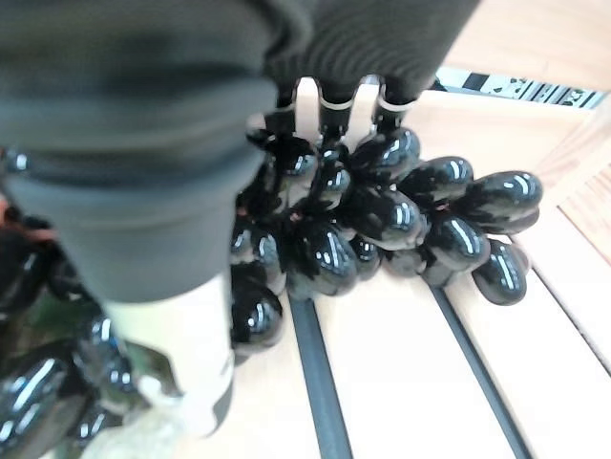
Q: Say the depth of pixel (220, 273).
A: From the lens, pixel (220, 273) is about 6.6 centimetres away.
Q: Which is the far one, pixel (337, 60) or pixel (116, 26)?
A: Depth comparison of pixel (337, 60) and pixel (116, 26): the farther is pixel (337, 60).
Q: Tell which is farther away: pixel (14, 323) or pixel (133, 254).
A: Comparing how far pixel (14, 323) and pixel (133, 254) are from the camera, the farther is pixel (14, 323).
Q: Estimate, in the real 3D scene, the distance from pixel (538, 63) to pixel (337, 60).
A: Going straight from pixel (538, 63) to pixel (337, 60) covers 15.6 centimetres.
